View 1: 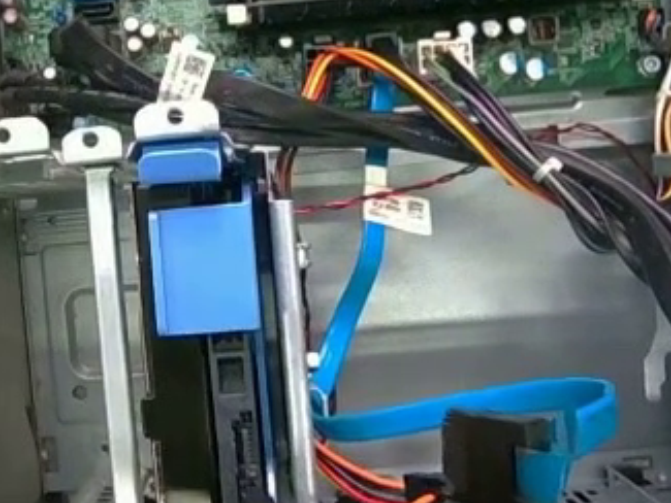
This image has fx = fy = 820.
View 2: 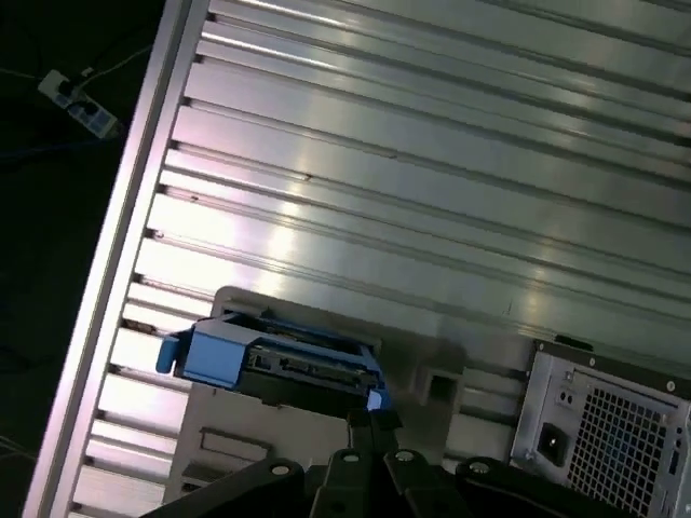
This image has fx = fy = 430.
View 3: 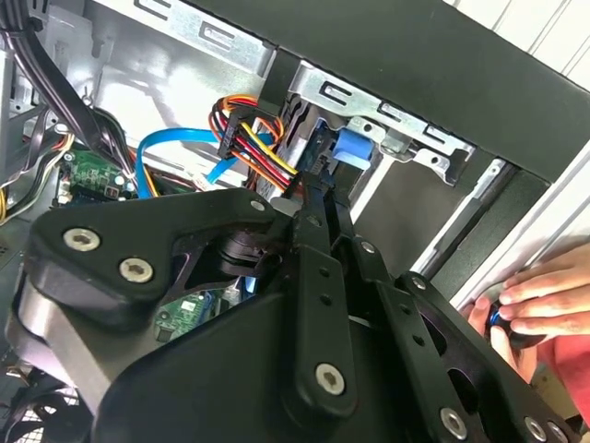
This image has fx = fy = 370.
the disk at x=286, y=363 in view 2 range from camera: 0.21 m
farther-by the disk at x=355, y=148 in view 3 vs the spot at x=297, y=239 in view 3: 0.05 m
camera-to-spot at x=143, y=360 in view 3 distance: 0.06 m
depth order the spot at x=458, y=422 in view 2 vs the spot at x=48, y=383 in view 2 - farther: the spot at x=48, y=383 in view 2
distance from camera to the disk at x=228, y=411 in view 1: 0.17 m
